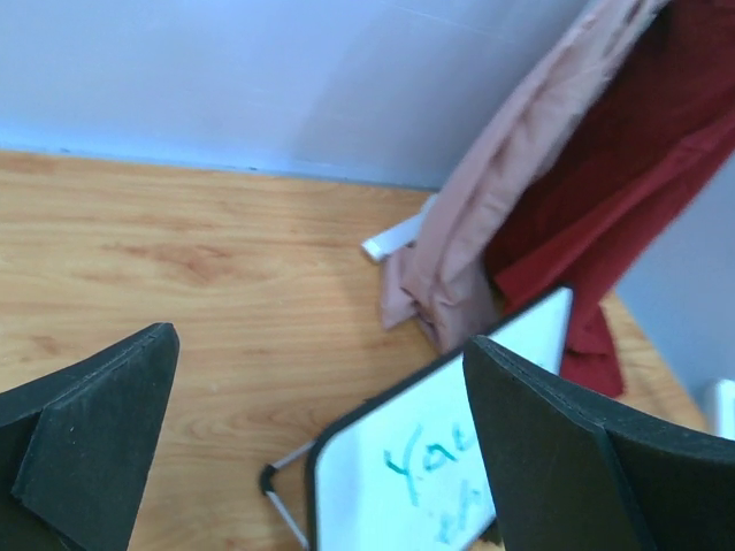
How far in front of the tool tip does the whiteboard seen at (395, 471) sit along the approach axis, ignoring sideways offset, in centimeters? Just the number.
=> 2
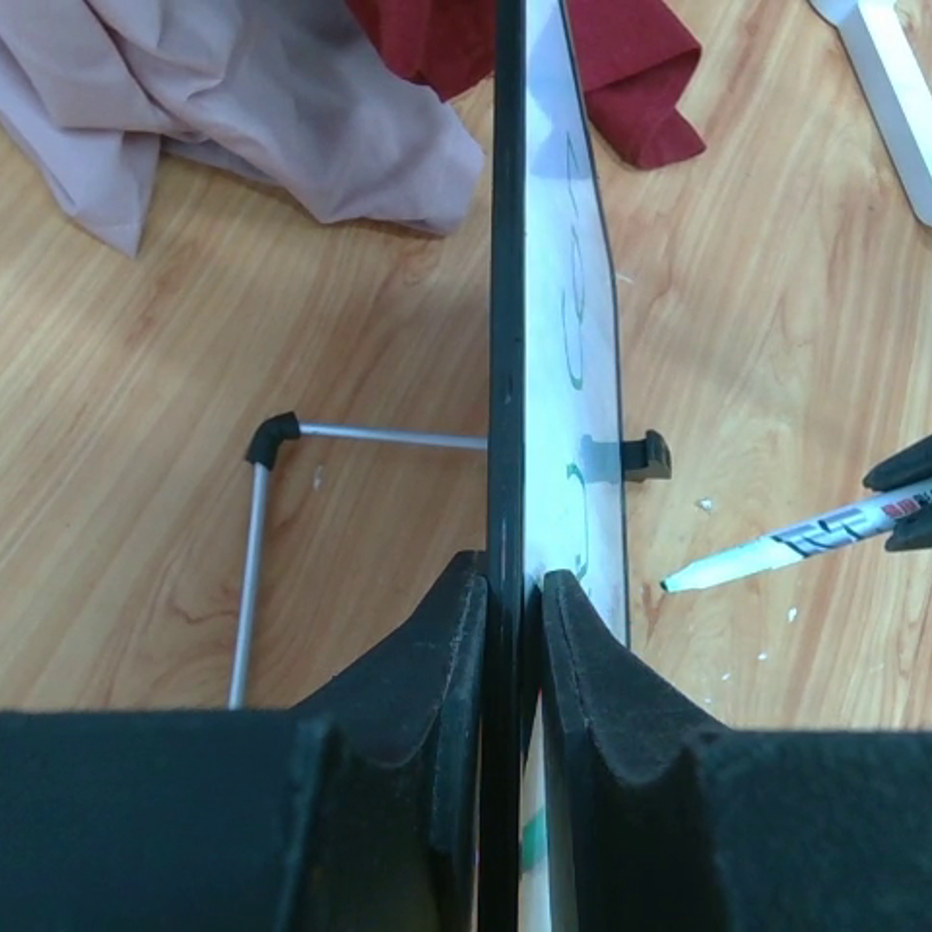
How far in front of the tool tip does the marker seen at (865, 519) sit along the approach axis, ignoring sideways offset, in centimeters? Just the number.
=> 5
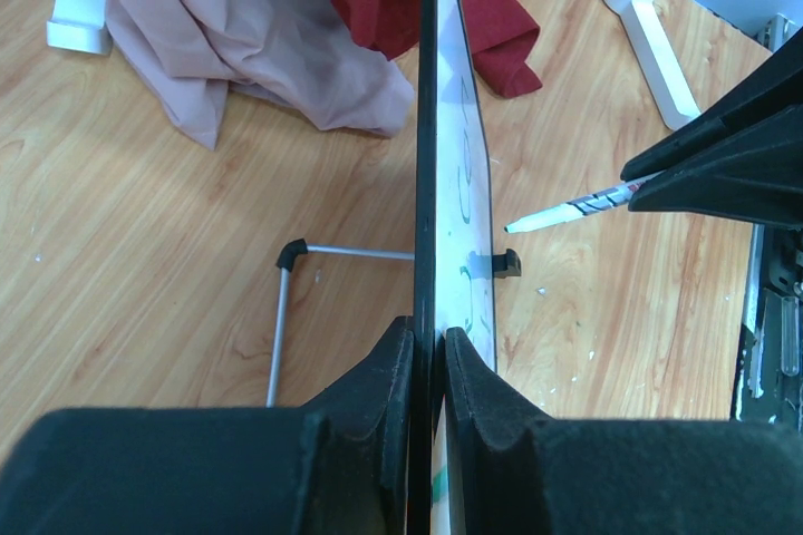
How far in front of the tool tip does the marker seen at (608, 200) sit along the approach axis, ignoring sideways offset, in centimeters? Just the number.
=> 9
